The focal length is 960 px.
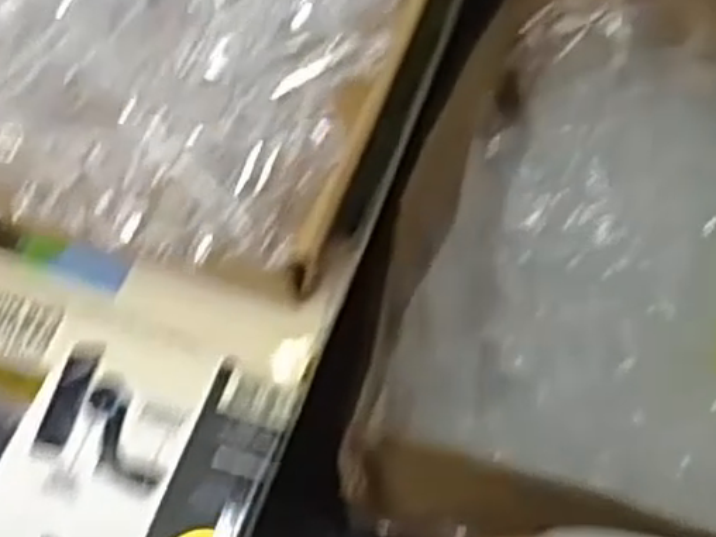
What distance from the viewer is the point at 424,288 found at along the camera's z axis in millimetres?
673

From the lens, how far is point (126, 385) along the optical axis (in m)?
0.477

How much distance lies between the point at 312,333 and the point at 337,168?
8.4 centimetres

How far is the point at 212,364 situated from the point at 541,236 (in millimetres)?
314

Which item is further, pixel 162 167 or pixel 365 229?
pixel 365 229

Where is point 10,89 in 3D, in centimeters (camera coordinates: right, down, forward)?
(-16.5, -8.7, 47.1)

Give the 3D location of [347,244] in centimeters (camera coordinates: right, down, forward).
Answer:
(-0.4, -1.4, 50.5)

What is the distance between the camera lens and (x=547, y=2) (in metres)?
0.718

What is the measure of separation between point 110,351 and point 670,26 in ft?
1.564

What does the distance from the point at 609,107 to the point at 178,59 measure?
35.4 cm

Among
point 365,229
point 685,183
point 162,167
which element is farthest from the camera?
point 685,183

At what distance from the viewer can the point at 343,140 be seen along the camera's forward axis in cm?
47.7

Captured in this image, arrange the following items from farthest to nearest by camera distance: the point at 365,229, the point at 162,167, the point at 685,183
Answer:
the point at 685,183, the point at 365,229, the point at 162,167

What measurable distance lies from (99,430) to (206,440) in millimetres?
50

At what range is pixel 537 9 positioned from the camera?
2.379 ft

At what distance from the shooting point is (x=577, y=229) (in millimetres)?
688

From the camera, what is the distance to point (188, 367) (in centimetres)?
48.0

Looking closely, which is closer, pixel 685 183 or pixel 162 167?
pixel 162 167

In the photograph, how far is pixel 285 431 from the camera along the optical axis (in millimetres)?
469

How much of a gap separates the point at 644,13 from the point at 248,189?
0.395m

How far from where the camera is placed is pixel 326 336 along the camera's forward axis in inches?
19.57

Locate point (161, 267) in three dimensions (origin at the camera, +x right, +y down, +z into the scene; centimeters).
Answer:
(-9.9, -0.2, 50.2)
